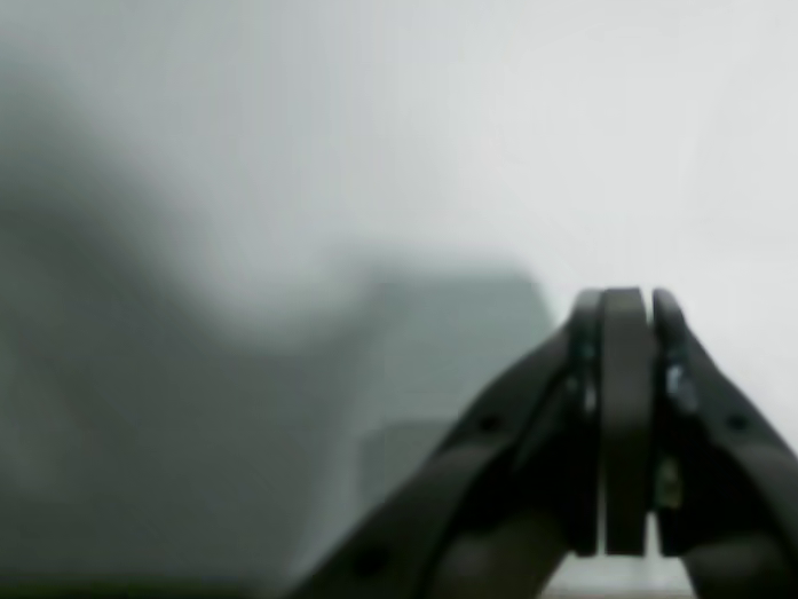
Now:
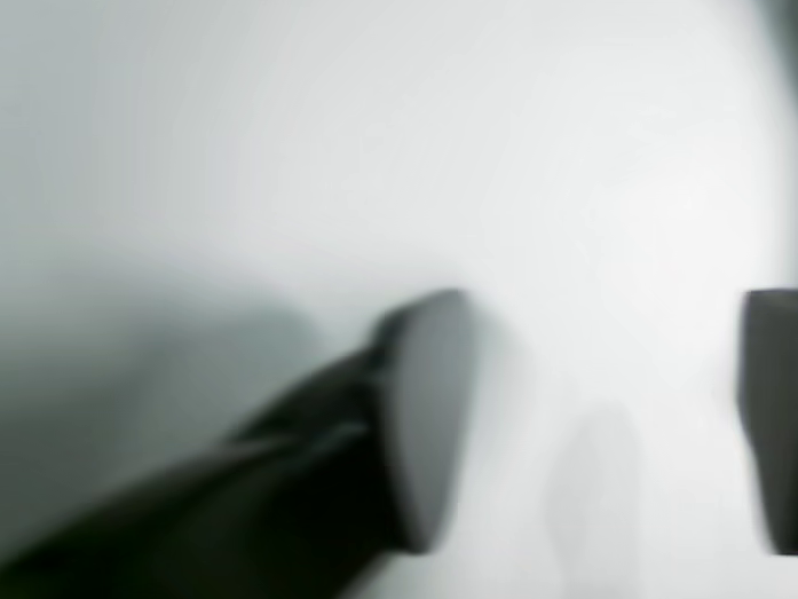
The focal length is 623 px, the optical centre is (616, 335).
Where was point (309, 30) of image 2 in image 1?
out of view
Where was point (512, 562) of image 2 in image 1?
out of view
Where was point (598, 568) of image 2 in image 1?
out of view
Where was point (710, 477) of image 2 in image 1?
out of view
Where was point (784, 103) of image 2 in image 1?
out of view
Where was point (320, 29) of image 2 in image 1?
out of view
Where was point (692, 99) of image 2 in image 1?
out of view
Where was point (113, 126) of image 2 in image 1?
out of view
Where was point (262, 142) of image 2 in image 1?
out of view
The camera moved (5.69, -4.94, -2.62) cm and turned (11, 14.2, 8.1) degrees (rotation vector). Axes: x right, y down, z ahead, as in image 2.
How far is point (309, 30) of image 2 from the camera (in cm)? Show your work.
Same point in image 1: out of view, so can't triangulate
Depth ≈ 18.1 cm
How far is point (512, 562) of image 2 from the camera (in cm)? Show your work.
Same point in image 1: out of view, so can't triangulate
Depth ≈ 17.8 cm
